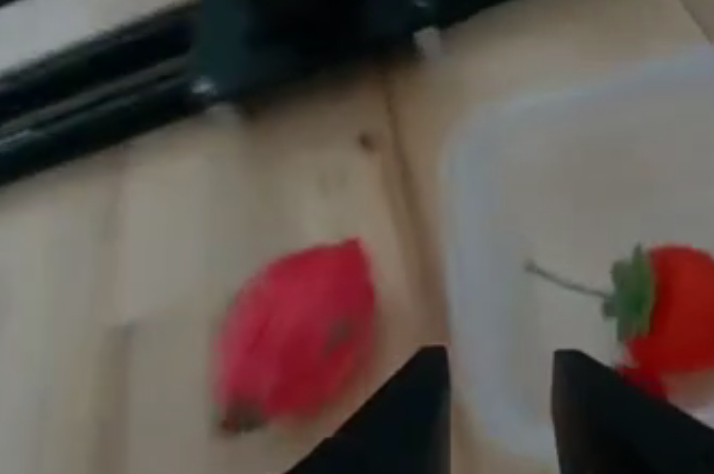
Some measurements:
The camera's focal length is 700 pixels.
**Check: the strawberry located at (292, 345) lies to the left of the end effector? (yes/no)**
Yes

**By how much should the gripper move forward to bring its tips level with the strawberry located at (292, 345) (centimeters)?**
10.4 centimeters

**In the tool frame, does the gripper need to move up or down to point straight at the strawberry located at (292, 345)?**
Down

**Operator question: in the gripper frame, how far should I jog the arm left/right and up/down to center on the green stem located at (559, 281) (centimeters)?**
Right: 3.3 centimeters and down: 3.6 centimeters

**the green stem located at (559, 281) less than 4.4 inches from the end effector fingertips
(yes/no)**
No

